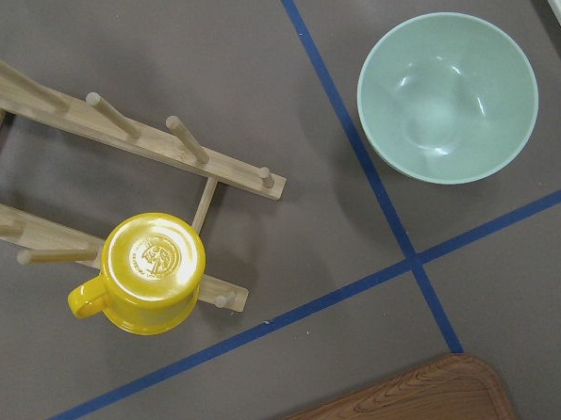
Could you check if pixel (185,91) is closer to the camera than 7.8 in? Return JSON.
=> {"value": false}
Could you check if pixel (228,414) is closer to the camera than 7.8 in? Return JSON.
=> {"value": false}
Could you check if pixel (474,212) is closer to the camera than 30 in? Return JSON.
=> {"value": true}
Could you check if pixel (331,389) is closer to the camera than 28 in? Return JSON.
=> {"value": true}
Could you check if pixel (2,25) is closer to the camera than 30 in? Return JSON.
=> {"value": true}
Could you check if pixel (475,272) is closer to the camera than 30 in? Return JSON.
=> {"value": true}
